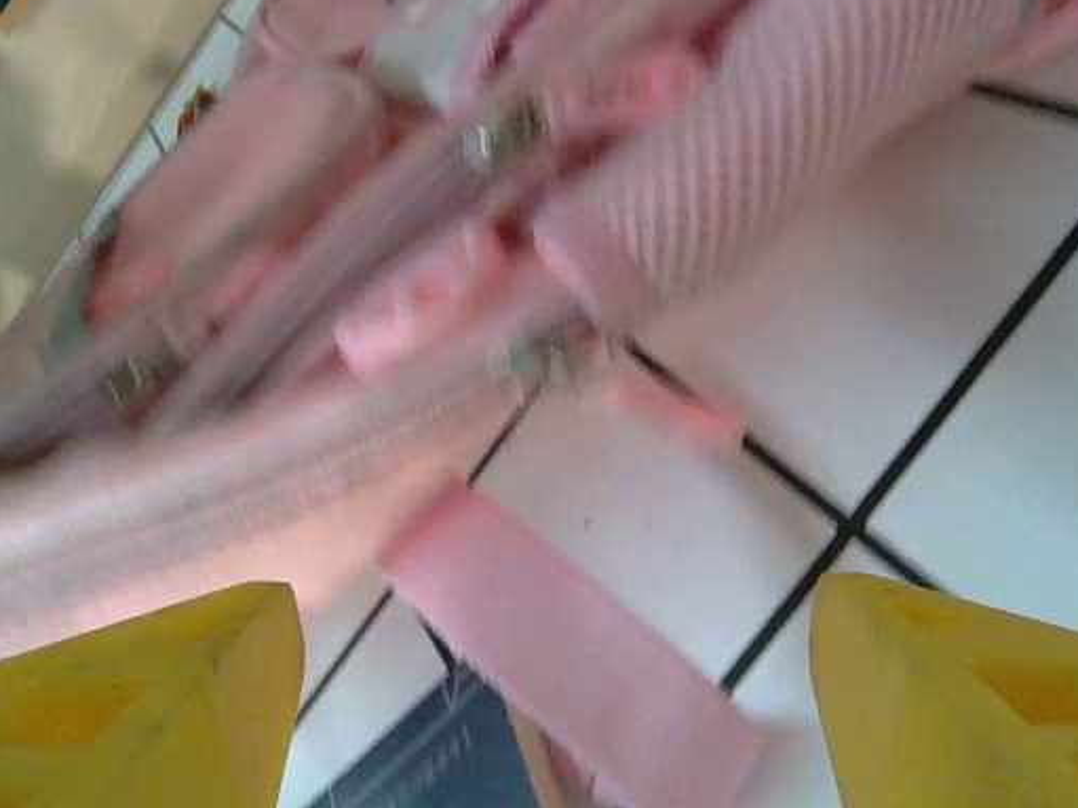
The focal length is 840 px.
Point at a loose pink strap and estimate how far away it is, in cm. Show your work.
Location: (566, 642)
Edge pixels: (527, 714), (628, 610)
Apparent size = √((628 - 527)² + (714 - 610)²) = 145 px
Actual size ≈ 2.6 cm
Depth = focal length · actual size / apparent size = 840 · 2.6 / 145 = 15.1 cm
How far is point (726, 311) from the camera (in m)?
0.217
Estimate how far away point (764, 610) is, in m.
0.180
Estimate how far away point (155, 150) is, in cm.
60.1
